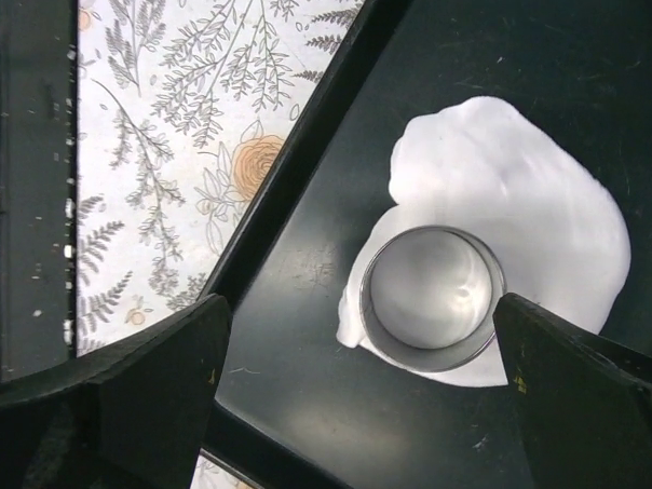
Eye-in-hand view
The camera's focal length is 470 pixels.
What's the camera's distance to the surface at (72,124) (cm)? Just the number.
28.3
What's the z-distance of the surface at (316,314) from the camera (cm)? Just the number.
26.4
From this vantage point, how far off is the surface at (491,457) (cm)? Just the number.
25.2
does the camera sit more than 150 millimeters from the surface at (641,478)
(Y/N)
N
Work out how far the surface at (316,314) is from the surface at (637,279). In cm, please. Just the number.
17.4
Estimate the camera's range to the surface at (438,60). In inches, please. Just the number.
9.6
